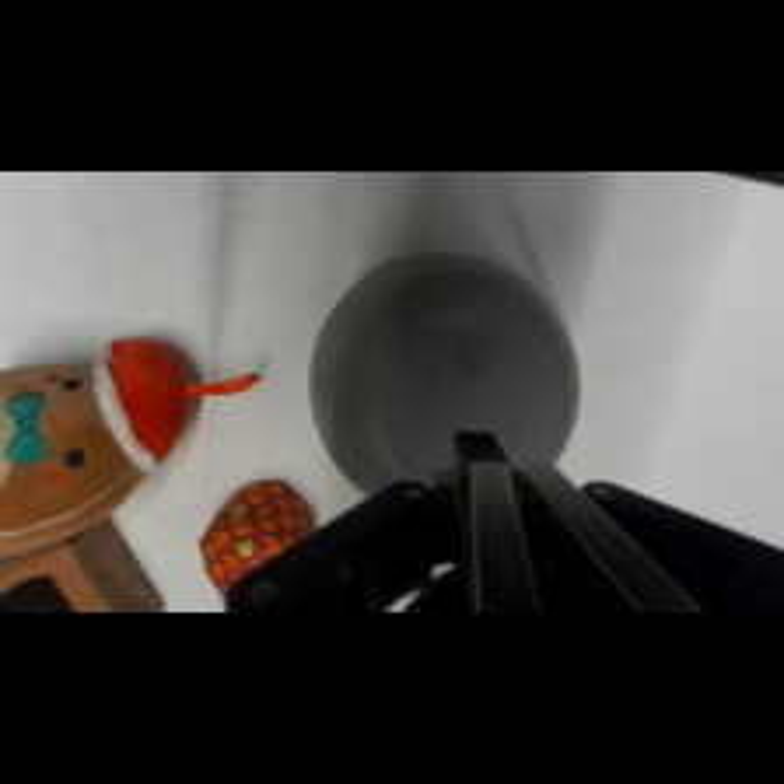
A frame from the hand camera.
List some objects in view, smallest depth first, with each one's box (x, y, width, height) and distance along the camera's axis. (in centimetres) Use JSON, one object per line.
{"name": "gingerbread plush toy", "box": [0, 340, 259, 216], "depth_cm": 20.8}
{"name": "gray bowl", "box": [312, 256, 269, 238], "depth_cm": 22.3}
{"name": "orange patterned ball", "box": [200, 480, 115, 115], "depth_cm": 25.4}
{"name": "brown wooden box", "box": [0, 522, 164, 90], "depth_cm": 26.5}

